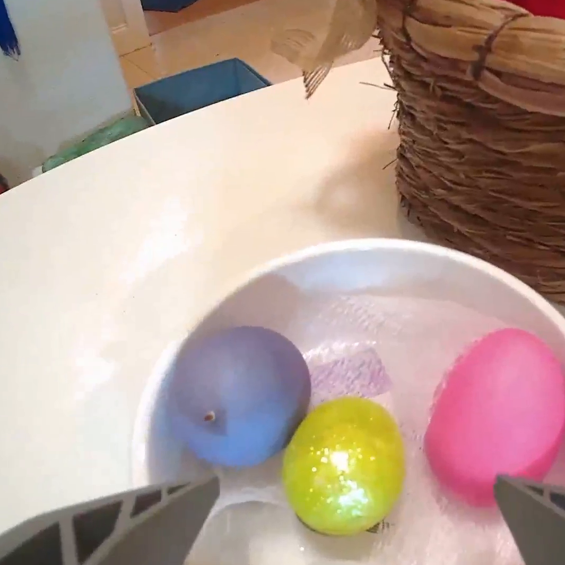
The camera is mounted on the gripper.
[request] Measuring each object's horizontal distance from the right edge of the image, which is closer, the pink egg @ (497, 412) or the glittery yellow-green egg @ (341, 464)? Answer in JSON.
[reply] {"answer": "the pink egg"}
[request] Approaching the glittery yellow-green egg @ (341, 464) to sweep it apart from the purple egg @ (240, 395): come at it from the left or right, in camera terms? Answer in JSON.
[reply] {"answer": "left"}
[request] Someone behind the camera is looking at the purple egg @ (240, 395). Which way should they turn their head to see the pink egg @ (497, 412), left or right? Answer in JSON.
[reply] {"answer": "right"}
